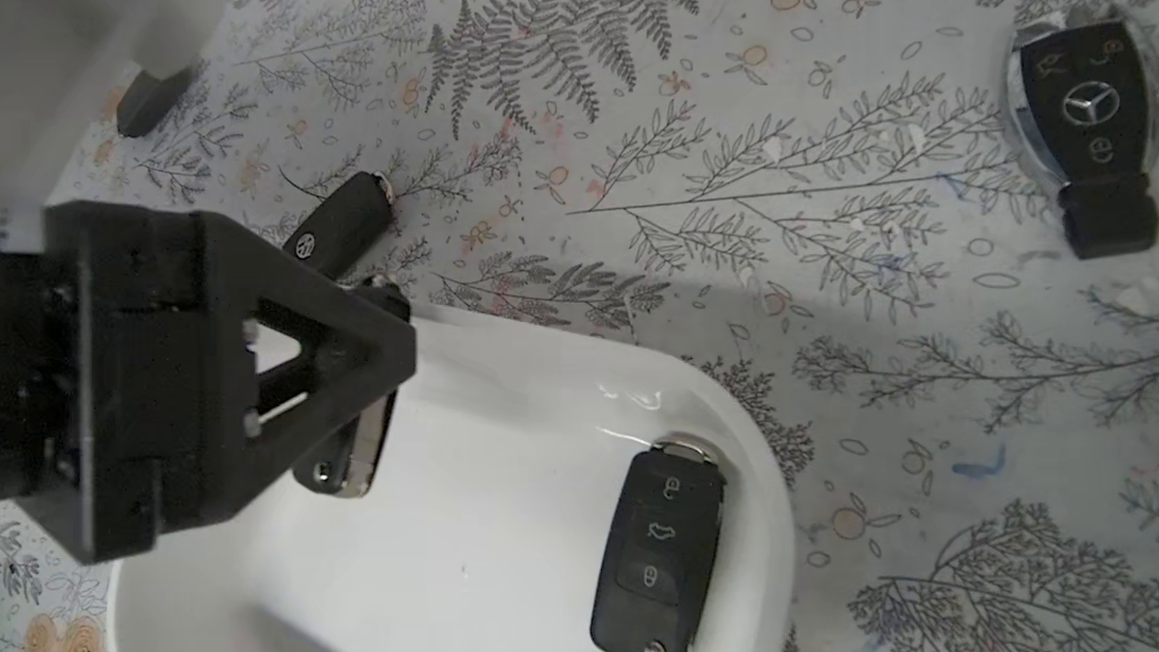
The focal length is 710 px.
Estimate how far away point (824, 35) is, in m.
0.267
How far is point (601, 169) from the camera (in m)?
0.301
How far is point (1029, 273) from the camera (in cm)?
21.5
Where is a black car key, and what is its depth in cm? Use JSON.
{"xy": [645, 599], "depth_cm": 22.6}
